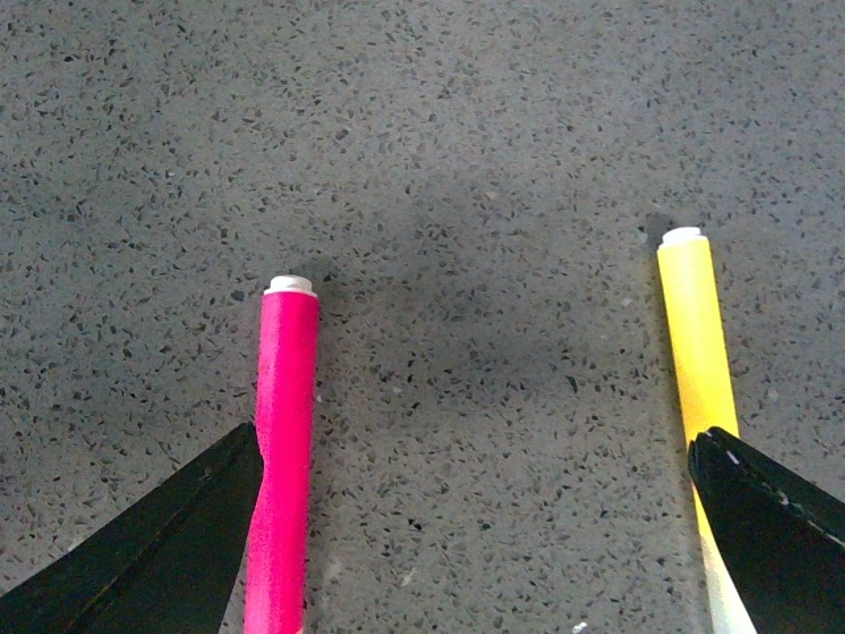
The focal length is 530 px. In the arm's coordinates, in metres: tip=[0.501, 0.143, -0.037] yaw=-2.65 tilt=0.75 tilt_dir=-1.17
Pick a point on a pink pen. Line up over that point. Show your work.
Pink pen: pixel (288, 307)
Going straight down, the gripper lands at: (434, 440)
Gap right in the picture ≈ -0.042 m
Gap up in the picture ≈ 0.035 m
Picture right, in the arm's axes = (cos(yaw), sin(yaw)) = (cos(-2.65), sin(-2.65)) = (-0.882, -0.472)
Picture up, in the arm's axes = (-sin(yaw), cos(yaw)) = (0.472, -0.882)
Move = gap right × picture right + gap up × picture up = -0.042 × (-0.882, -0.472) + 0.035 × (0.472, -0.882) = (0.054, -0.011) m
New position = tip + move = (0.501, 0.143) + (0.054, -0.011) = (0.555, 0.132) m
Distance to move = √(0.054² + (-0.011)²) = 0.055 m
Already lined up (within 0.02 m)? 0.055 ≥ 0.02, so no
